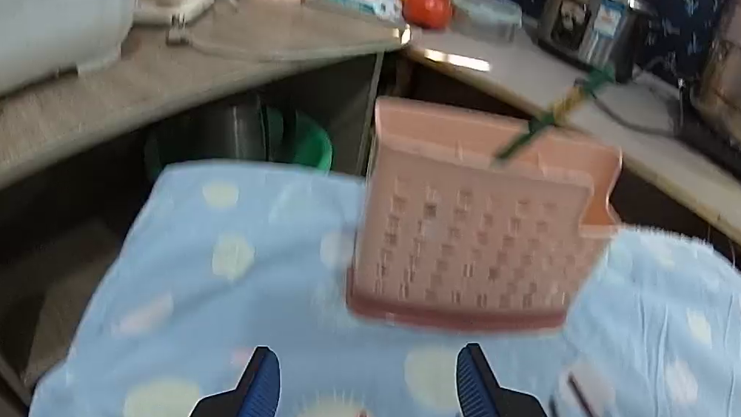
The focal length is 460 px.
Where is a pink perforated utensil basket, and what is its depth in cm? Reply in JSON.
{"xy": [465, 241], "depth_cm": 28.9}
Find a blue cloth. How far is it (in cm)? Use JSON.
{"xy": [683, 351], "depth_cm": 33.7}
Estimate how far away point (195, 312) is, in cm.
30.8
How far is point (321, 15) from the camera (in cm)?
70.8
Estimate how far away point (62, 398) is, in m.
0.23
